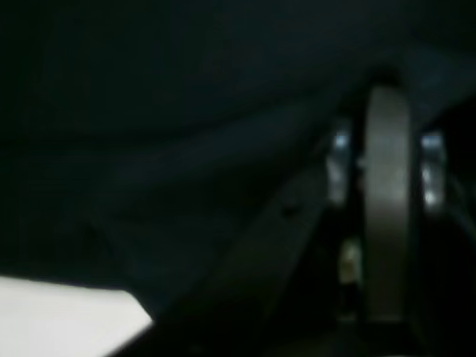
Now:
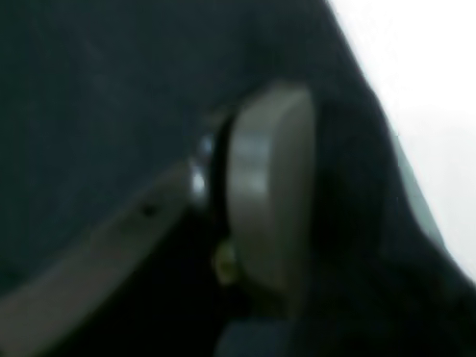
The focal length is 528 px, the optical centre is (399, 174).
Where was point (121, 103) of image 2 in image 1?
out of view
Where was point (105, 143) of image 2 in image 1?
out of view
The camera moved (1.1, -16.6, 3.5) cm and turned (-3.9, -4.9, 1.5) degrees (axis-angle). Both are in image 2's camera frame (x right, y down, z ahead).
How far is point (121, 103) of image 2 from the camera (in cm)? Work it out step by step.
In image 1: out of view, so can't triangulate
Depth: about 15.1 cm
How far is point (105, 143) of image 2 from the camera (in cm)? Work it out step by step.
In image 1: out of view, so can't triangulate
Depth: about 15.4 cm
